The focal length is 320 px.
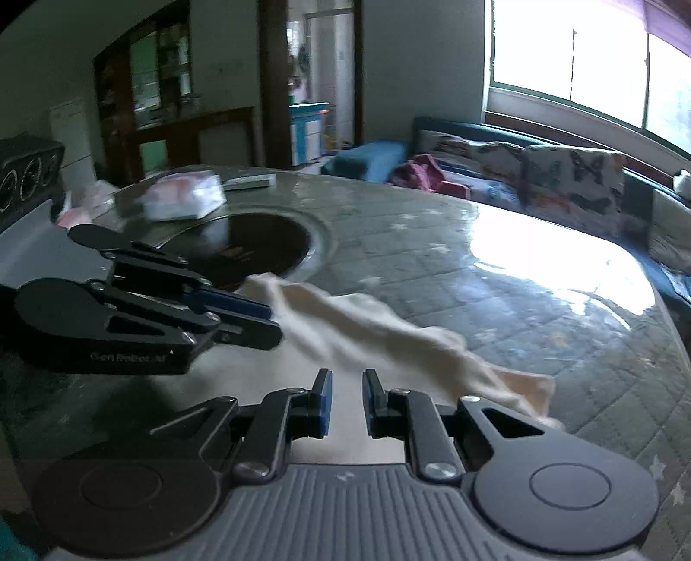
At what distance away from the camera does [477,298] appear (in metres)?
0.31

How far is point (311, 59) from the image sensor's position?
3.30 m

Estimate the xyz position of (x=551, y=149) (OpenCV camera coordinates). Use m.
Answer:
(1.097, -0.797, 1.338)

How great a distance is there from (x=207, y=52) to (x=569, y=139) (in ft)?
9.63

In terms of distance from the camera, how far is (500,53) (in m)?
1.77

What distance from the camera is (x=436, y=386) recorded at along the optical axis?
0.20 m

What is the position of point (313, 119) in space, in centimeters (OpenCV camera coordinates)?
(-36.4, -194.1, 311.9)

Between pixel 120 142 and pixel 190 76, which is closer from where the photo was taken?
pixel 190 76

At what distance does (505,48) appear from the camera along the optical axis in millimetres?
1724

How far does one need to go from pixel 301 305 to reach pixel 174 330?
0.450 ft

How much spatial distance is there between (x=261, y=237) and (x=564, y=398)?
39.6 centimetres

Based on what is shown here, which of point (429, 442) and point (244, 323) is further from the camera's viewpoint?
point (244, 323)

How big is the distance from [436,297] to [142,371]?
26.3cm

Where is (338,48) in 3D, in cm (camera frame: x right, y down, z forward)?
(-11.1, -329.6, 333.0)

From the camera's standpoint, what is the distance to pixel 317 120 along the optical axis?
3231mm

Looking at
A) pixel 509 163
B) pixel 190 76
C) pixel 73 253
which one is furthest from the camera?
pixel 190 76

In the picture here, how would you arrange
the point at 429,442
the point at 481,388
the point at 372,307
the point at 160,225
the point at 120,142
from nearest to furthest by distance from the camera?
the point at 429,442, the point at 481,388, the point at 372,307, the point at 160,225, the point at 120,142

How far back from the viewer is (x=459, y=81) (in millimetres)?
1525

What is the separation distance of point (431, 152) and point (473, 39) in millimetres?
816

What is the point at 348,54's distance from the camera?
11.500ft

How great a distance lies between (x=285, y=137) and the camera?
240.9 cm

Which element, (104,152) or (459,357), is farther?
(104,152)

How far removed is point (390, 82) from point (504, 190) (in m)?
0.99
